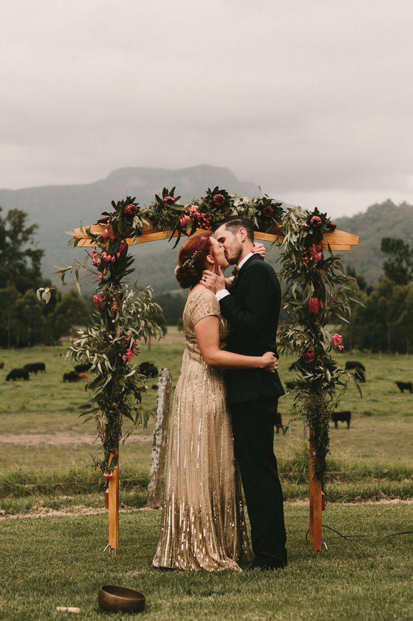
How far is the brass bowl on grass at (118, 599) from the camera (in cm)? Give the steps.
Opposite edges: (97, 598), (145, 600)
True size: about 30.1 cm
Size in the image = sqrt((145 - 97)^2 + (600 - 598)^2) = 48 px
Focal length: about 740 px
Depth = focal length * true size / size in the image = 740 * 30.1 / 48 = 464.0 cm
